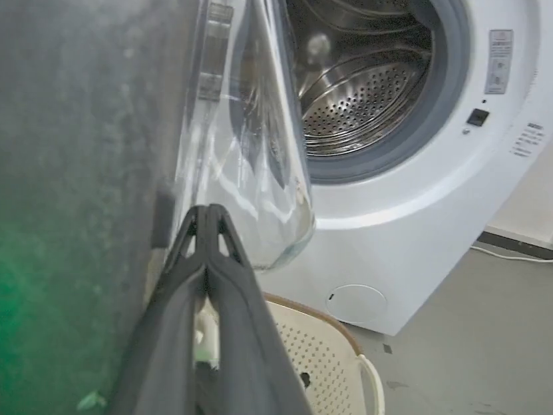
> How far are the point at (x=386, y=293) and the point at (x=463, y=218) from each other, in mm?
194
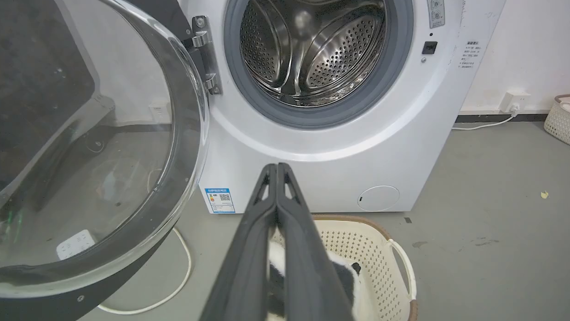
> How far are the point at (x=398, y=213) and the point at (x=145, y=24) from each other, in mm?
749
